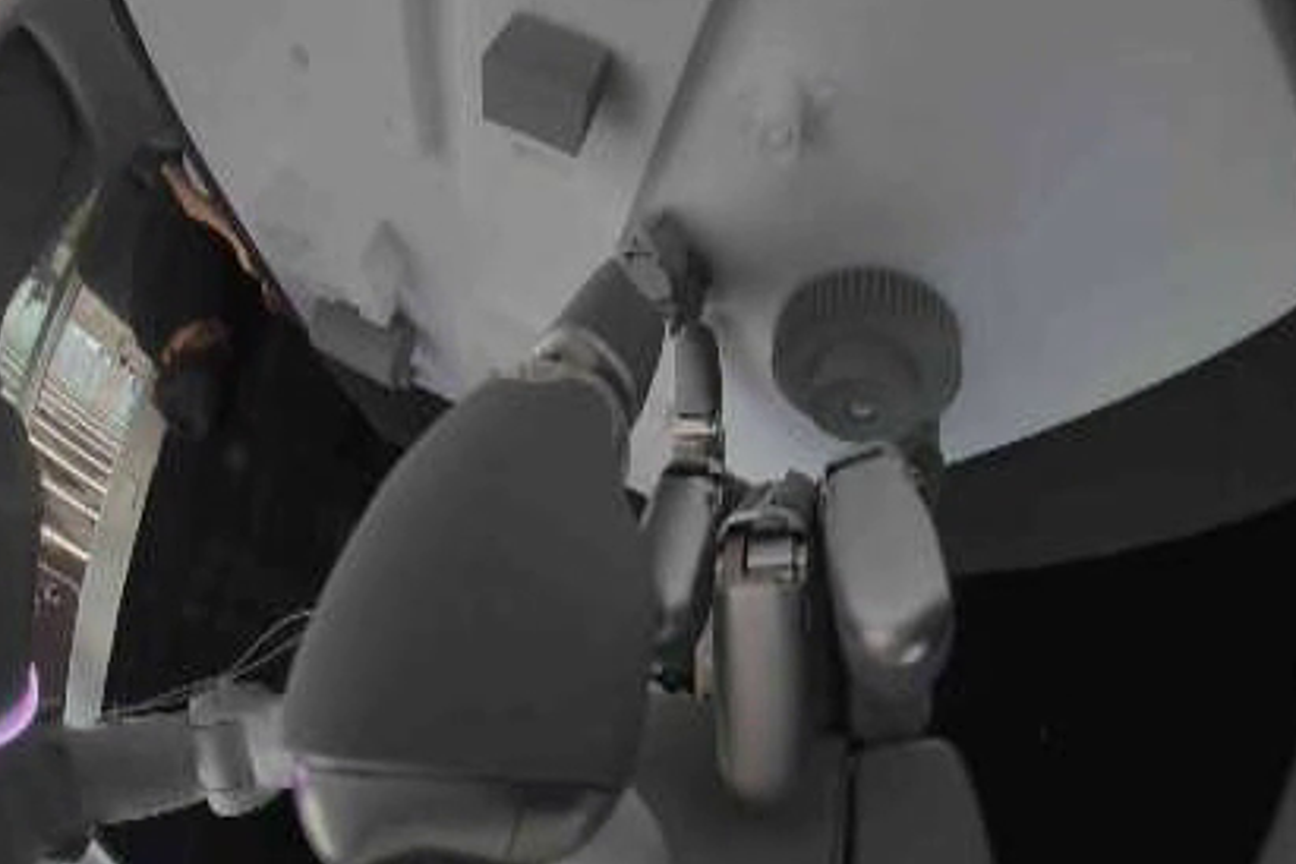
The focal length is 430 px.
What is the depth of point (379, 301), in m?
0.18
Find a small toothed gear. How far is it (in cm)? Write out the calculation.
Pixel: (865, 348)
Edges: (856, 439), (878, 267)
Apparent span = √((878 - 856)² + (439 - 267)²) = 173 px
Actual span ≈ 4.6 cm
Distance from the camera = focal length · actual span / apparent span = 430 · 4.6 / 173 = 11.4 cm
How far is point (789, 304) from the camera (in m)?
0.12
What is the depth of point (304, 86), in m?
0.10
